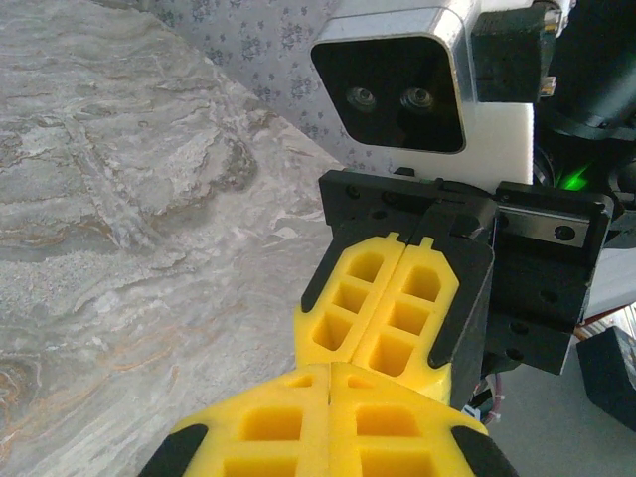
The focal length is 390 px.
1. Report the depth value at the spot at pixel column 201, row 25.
That's 725 mm.
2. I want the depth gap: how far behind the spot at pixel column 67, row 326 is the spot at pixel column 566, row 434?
222 mm, approximately.
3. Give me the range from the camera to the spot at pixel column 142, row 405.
About 318 mm from the camera.
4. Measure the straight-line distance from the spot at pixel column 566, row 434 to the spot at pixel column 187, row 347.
Roughly 537 mm.
